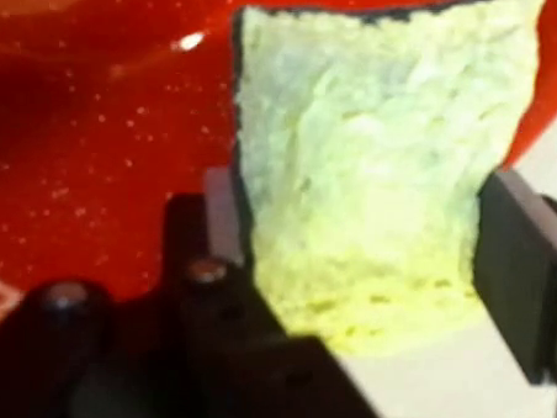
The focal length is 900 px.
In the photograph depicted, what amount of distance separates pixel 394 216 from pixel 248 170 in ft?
0.091

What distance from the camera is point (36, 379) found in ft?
0.341

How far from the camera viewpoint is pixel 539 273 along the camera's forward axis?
144 millimetres

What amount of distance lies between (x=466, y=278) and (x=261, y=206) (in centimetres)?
4.2

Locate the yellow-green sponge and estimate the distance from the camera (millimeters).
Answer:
(385, 136), 158 millimeters

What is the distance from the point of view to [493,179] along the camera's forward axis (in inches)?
6.51

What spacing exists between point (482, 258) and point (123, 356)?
7.7 centimetres

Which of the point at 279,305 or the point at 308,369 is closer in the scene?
the point at 308,369

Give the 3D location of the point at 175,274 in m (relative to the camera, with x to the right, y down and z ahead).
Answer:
(-0.015, 0.009, 0.129)

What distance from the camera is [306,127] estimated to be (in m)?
0.155

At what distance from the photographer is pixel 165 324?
0.124 m

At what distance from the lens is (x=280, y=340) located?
0.351 feet

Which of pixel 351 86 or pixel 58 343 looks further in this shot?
pixel 351 86

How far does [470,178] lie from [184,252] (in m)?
0.056

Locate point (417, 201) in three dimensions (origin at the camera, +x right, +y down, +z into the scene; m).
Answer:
(0.024, -0.002, 0.164)

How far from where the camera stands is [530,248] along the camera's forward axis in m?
0.148

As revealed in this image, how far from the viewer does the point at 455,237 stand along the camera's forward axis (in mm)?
169
